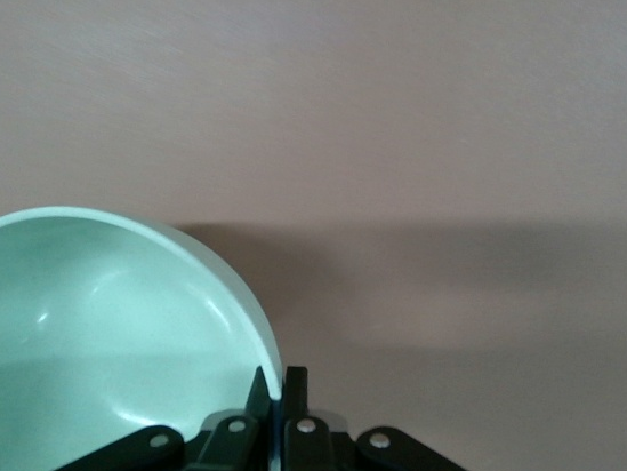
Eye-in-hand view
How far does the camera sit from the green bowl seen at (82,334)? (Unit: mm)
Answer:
I'd estimate 183 millimeters.
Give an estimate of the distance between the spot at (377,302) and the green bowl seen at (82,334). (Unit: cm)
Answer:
Best guess: 12.9 centimeters.
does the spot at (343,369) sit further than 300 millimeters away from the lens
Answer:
no
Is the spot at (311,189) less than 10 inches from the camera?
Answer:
yes
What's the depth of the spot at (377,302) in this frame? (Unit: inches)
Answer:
Close to 8.2 inches.
